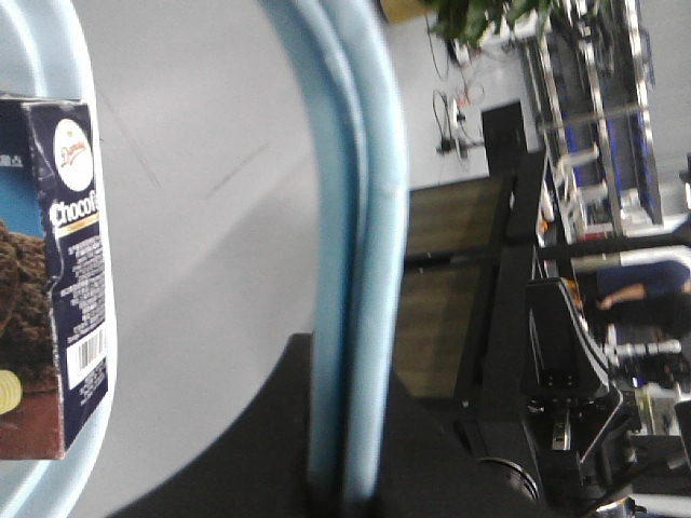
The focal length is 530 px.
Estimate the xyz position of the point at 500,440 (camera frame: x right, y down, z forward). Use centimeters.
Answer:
(39.9, 48.8, 127.7)

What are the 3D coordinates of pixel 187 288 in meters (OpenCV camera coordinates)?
(-0.379, 0.138, 1.397)

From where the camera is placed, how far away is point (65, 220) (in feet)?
0.59

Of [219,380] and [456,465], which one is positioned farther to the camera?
[219,380]

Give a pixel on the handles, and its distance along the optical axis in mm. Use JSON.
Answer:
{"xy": [352, 216], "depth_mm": 74}

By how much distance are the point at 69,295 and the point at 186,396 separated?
1252 mm

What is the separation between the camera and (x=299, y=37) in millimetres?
70

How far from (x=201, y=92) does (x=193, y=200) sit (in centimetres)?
33.7

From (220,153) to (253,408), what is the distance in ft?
5.16

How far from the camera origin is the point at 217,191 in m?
1.56

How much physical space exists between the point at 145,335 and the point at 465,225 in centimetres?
134.8

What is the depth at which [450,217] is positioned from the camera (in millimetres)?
2252

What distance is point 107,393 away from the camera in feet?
0.74

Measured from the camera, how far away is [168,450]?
127.3 centimetres

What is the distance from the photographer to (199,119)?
1.54m

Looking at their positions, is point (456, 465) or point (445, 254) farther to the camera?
point (445, 254)

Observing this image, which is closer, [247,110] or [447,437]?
[447,437]

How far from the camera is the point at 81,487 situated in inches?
8.62
